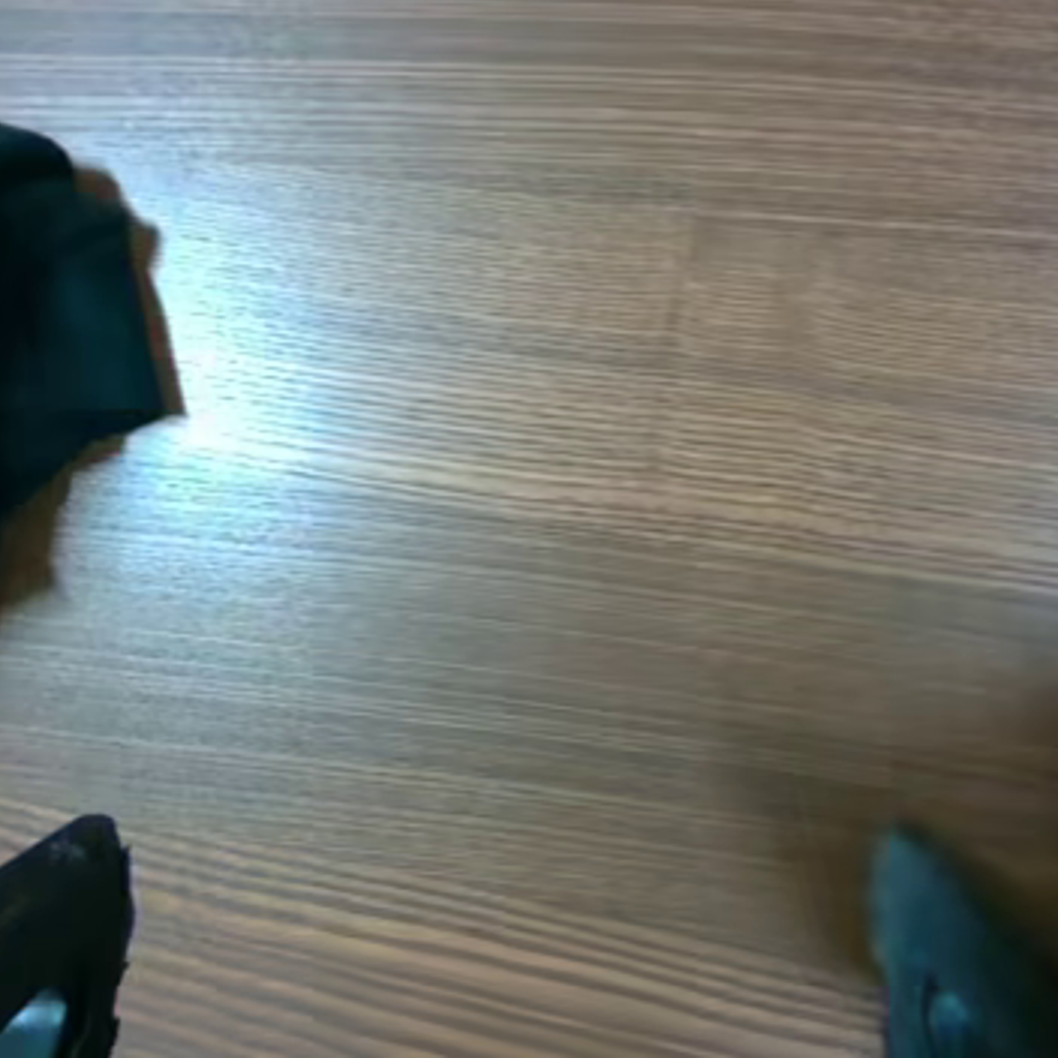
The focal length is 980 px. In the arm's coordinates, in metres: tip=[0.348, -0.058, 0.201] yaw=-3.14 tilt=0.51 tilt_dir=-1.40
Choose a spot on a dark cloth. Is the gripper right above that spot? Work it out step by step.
Dark cloth: pixel (7, 380)
Spot straight below the gripper: (564, 658)
Error right in the picture ≈ -0.164 m
Error up in the picture ≈ 0.081 m
Picture right, in the arm's axes = (cos(yaw), sin(yaw)) = (cos(-3.14), sin(-3.14)) = (-1.000, -0.002)
Picture up, in the arm's axes = (-sin(yaw), cos(yaw)) = (0.002, -1.000)
Move = error right × picture right + error up × picture up = -0.164 × (-1.000, -0.002) + 0.081 × (0.002, -1.000) = (0.164, -0.081) m
New position = tip + move = (0.348, -0.058) + (0.164, -0.081) = (0.512, -0.139) m
Distance to move = √(0.164² + (-0.081)²) = 0.183 m
Lined up (within 0.02 m)? 0.183 ≥ 0.02, so no
